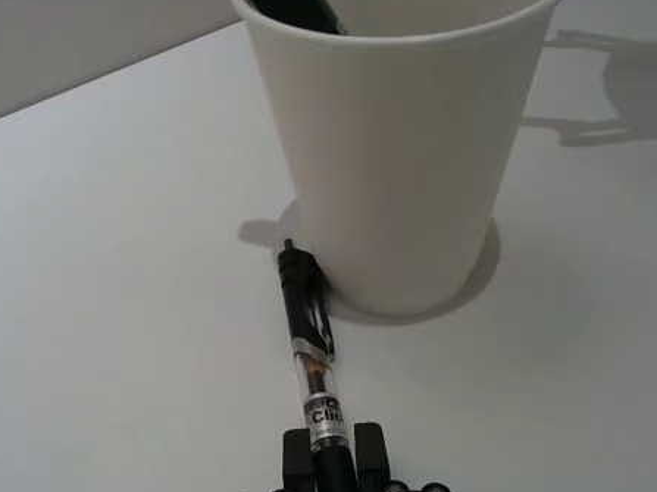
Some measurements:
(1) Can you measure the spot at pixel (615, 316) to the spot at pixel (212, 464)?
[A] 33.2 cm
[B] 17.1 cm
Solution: [B]
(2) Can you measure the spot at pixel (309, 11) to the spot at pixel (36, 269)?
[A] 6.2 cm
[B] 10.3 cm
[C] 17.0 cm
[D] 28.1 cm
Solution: [C]
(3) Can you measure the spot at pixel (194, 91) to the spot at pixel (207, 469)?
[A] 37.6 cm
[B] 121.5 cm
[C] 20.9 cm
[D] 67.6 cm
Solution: [C]
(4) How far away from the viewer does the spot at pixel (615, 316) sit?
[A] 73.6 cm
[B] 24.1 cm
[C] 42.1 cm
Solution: [B]
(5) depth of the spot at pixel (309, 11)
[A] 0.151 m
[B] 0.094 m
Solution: [A]
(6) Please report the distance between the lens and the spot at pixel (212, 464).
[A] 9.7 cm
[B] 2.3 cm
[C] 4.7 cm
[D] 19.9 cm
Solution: [D]
